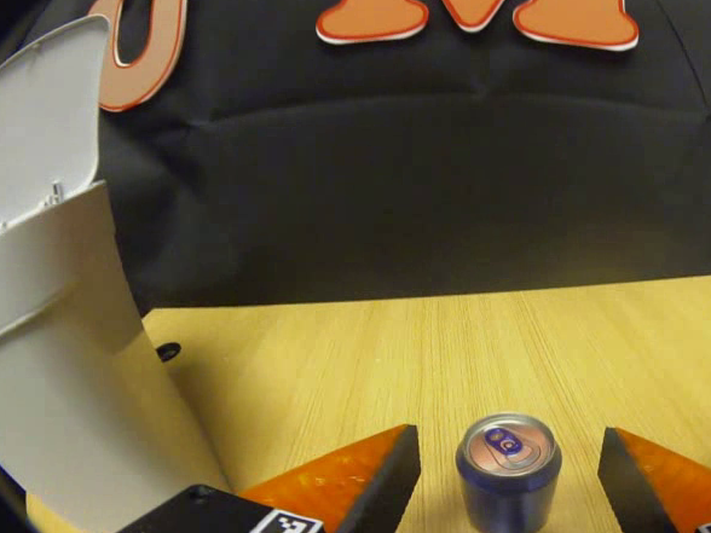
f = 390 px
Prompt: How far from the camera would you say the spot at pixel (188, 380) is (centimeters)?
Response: 46.5 cm.

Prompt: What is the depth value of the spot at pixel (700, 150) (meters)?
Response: 0.364 m.

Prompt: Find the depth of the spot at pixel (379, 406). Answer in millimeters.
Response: 379 mm.

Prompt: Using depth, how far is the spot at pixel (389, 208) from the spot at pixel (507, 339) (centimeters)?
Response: 24.2 cm.

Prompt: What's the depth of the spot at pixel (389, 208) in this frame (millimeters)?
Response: 500 mm.

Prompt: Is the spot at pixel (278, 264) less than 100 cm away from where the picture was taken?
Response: Yes.

